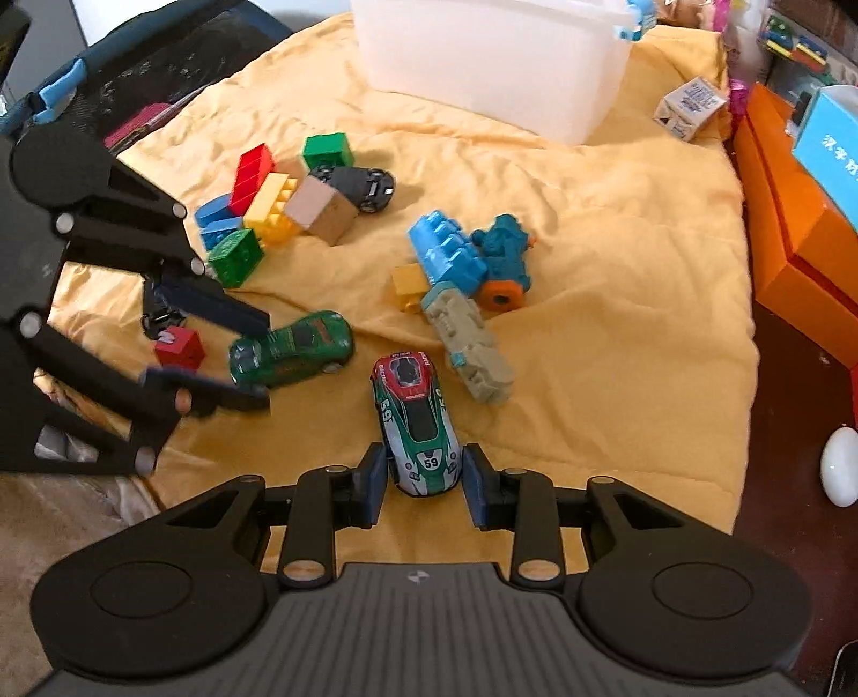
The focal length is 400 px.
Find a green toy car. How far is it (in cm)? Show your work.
Position in the image: (317, 345)
Edge pixels: (284, 327), (298, 380)
Span in the image = sqrt((298 - 284)^2 + (380 - 327)^2) = 55 px
Real span ≈ 2.7 cm
Distance from the camera = focal length * real span / span in the image = 400 * 2.7 / 55 = 19.6 cm
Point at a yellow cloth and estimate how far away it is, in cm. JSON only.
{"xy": [630, 349], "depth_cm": 18.9}
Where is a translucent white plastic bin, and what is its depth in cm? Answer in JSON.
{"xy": [540, 66], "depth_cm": 24.1}
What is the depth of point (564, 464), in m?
0.167
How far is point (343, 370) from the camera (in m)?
0.195
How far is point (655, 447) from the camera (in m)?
0.164
